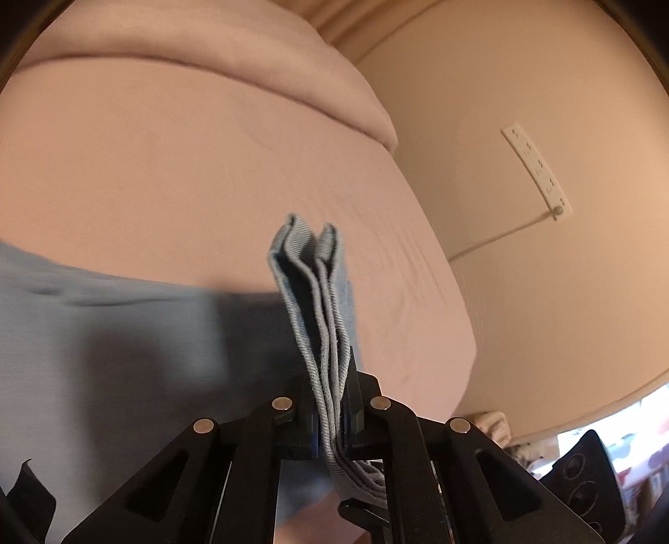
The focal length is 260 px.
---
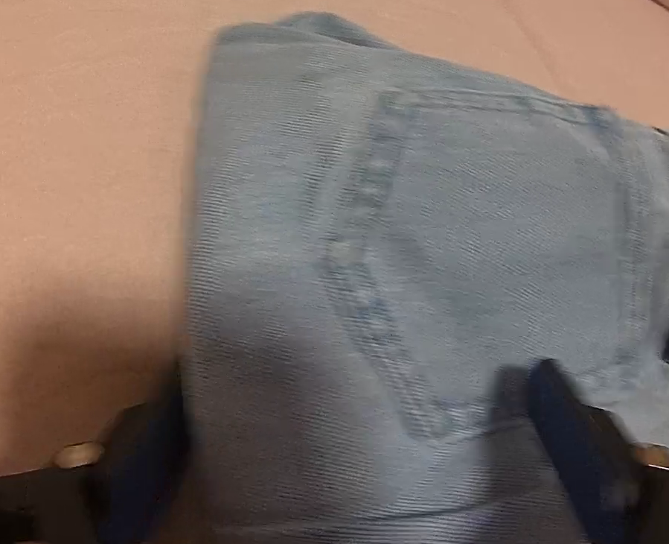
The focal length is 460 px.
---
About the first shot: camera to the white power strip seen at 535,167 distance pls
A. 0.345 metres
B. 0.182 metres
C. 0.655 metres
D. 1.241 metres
C. 0.655 metres

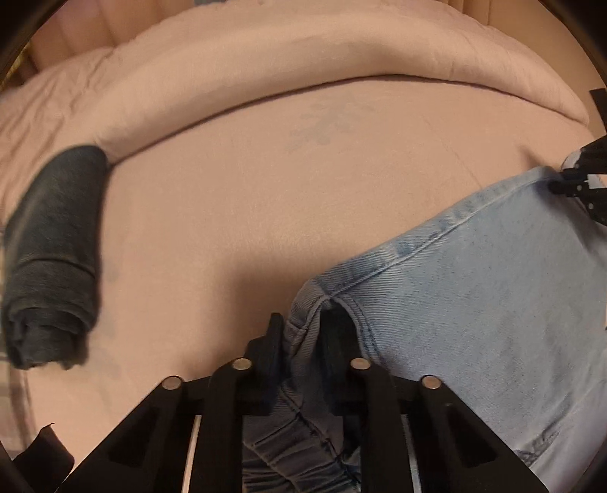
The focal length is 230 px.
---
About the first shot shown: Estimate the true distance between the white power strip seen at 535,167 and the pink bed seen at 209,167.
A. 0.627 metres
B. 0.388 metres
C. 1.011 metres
C. 1.011 metres

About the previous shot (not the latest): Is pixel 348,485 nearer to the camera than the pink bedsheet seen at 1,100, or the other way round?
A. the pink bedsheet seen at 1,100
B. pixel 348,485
B. pixel 348,485

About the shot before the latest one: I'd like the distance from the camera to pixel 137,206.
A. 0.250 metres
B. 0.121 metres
B. 0.121 metres

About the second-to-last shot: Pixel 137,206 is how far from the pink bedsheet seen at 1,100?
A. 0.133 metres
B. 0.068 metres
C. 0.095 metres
B. 0.068 metres

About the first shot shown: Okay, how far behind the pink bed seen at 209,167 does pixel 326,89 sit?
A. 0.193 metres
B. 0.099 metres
A. 0.193 metres

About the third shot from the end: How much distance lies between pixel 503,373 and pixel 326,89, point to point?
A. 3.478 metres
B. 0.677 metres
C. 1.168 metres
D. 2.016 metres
C. 1.168 metres

